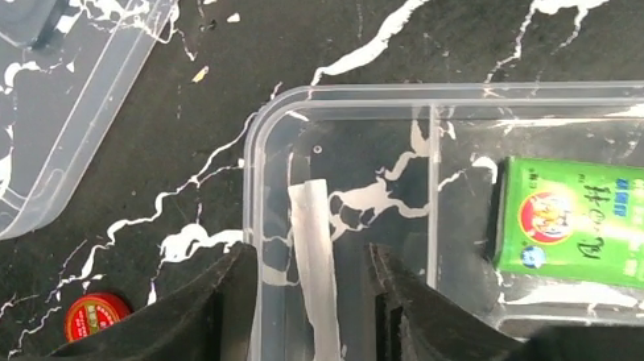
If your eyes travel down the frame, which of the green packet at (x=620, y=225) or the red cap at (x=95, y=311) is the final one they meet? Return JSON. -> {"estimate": "the red cap"}
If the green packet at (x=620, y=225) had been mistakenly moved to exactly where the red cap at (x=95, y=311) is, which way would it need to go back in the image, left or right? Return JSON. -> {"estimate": "right"}
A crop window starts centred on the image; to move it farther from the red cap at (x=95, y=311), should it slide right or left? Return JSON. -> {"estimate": "right"}
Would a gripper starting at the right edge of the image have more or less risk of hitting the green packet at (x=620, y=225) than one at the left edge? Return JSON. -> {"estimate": "more"}
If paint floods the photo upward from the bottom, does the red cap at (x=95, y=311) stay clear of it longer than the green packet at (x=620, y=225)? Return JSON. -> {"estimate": "no"}
